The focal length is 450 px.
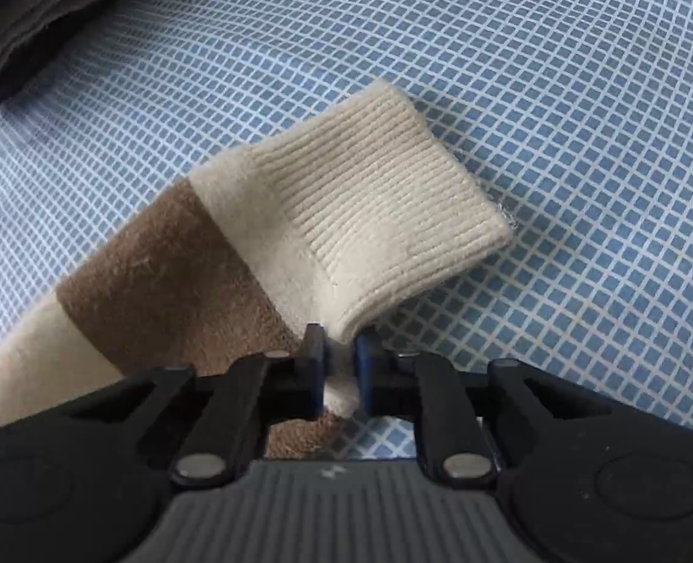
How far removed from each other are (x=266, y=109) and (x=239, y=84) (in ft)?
0.087

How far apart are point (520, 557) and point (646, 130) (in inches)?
7.23

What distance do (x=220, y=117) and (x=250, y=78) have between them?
2.5cm

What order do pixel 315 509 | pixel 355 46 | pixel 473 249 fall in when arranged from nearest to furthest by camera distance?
pixel 315 509 < pixel 473 249 < pixel 355 46

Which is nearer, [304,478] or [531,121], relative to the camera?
[304,478]

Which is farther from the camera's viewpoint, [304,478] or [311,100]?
[311,100]

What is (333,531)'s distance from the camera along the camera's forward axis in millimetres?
51

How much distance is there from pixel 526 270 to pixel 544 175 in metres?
0.039

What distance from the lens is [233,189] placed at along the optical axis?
0.149 metres

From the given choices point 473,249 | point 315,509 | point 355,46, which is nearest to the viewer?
point 315,509

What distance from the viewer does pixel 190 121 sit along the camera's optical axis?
0.213 meters

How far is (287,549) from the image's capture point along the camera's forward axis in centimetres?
4.7

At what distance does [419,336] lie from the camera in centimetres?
16.0

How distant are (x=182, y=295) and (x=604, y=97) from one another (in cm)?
19.1

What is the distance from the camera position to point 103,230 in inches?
8.25

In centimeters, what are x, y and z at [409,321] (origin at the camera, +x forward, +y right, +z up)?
(16.2, 2.2, -1.4)

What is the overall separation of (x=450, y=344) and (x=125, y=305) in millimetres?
115

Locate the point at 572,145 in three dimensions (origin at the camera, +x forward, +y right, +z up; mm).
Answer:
(164, 92, 53)

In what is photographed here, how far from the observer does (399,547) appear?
0.048m

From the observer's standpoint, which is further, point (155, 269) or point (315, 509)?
point (155, 269)

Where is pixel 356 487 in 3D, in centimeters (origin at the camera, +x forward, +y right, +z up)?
(5.9, 0.2, -2.9)

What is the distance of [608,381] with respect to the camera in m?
0.138

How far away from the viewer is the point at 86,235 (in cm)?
21.2
